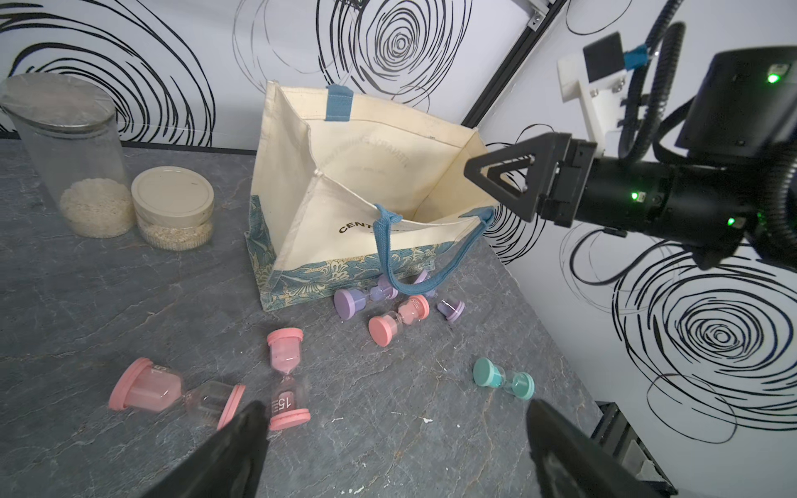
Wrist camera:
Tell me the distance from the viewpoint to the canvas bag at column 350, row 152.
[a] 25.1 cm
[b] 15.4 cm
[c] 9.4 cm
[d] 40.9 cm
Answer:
d
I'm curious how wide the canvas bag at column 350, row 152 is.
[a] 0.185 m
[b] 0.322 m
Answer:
b
